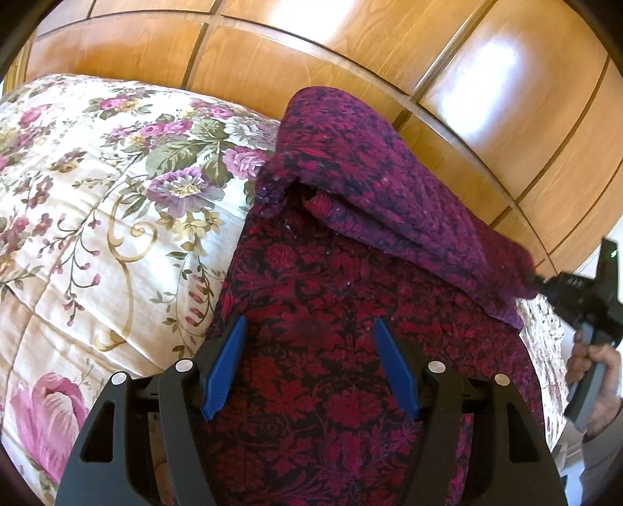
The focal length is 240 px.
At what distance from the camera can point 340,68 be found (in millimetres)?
313

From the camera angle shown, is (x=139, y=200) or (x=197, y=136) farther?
(x=197, y=136)

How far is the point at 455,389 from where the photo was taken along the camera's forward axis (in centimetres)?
6.1

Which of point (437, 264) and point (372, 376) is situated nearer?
point (372, 376)

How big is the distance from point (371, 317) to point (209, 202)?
14.3cm

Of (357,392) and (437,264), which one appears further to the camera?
(437,264)

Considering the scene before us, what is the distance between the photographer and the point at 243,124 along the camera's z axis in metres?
0.253

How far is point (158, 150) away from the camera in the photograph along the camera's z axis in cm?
17.1

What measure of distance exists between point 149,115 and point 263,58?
0.240m

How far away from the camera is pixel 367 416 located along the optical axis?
0.112 meters

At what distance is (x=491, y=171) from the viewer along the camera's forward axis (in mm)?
408

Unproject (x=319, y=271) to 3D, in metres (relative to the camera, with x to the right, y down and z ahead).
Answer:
(0.007, 0.006, 0.163)

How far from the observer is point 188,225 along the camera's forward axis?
14.4cm

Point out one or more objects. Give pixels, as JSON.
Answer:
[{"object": "cream floral quilted bed", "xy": [97, 218]}]

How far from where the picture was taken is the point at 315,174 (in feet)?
0.438

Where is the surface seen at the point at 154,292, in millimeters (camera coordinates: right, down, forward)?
(-82, 16, 108)

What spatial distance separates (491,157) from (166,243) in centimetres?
59.3
